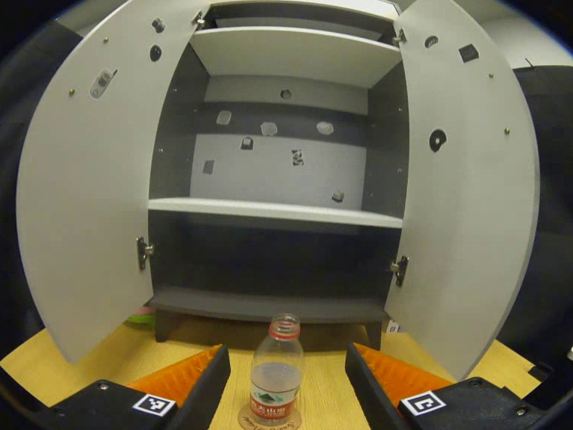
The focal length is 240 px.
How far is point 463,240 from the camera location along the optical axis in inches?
9.45

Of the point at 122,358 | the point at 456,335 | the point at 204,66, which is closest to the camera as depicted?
the point at 456,335

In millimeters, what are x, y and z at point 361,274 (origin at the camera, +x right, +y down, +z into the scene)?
(188, 164, 555)

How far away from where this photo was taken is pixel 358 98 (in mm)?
640

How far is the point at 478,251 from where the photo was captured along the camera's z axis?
0.211 metres

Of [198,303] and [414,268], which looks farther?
[198,303]

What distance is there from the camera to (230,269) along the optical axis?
1.829 ft

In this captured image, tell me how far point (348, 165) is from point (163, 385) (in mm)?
686

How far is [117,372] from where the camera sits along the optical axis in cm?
26.9

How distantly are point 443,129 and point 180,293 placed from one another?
0.566m

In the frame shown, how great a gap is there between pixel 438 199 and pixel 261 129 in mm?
510

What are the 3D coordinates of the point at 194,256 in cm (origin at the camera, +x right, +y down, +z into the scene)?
(-24.7, 12.2, 60.0)

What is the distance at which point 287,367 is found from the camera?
20.8 cm

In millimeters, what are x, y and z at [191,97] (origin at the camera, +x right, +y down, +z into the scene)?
(-243, -349, 516)

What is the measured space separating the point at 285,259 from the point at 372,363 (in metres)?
0.516

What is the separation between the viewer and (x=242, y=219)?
1.962ft

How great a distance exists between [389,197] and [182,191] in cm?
50.8

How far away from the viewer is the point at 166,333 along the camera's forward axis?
1.343ft

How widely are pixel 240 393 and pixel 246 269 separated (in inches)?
13.25

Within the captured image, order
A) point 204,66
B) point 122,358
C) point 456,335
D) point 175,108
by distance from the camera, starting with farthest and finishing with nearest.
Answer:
1. point 204,66
2. point 175,108
3. point 122,358
4. point 456,335

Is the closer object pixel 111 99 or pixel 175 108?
pixel 111 99

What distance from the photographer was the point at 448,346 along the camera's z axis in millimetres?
213

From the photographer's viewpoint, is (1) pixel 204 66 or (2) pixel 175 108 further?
(1) pixel 204 66
